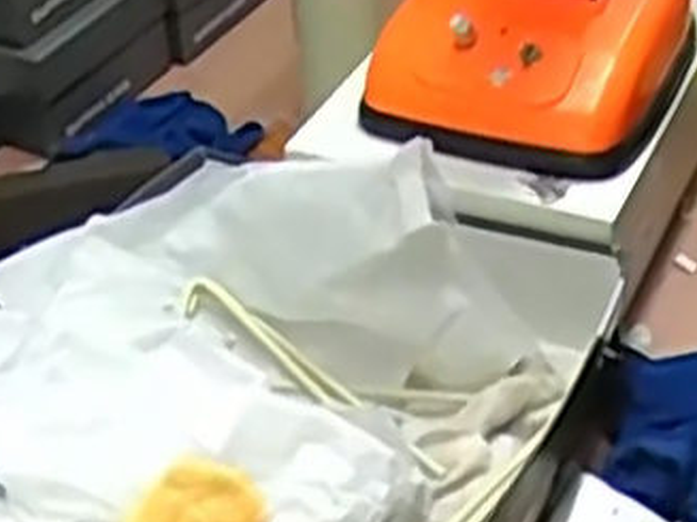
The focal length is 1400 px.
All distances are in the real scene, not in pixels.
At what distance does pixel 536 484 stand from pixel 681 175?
323 mm

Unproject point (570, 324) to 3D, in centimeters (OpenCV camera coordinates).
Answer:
(13.8, 4.0, 87.1)

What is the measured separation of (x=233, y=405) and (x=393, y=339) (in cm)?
20.7

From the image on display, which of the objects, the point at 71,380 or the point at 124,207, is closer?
the point at 71,380

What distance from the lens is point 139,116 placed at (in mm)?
1071

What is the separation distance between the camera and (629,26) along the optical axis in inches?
34.59

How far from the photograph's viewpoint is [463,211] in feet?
2.791

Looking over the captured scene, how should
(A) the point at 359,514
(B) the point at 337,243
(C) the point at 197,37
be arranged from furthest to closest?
(C) the point at 197,37
(B) the point at 337,243
(A) the point at 359,514

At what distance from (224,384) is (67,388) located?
0.228ft

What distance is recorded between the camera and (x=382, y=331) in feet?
2.704

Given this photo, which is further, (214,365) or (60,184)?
(60,184)

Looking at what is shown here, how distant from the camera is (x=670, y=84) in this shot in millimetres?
919

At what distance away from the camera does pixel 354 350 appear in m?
0.847

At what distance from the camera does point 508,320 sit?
0.845 meters

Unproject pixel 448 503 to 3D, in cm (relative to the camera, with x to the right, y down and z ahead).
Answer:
(5.8, 13.8, 81.1)

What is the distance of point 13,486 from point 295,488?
120 millimetres

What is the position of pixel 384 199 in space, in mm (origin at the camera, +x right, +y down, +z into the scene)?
(20, -35, 793)

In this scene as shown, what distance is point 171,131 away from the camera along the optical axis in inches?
41.40

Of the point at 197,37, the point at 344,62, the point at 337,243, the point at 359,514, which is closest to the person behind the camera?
the point at 359,514

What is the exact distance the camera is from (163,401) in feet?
2.134

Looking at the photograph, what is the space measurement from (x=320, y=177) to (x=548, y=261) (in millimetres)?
149

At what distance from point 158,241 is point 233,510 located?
11.55 inches
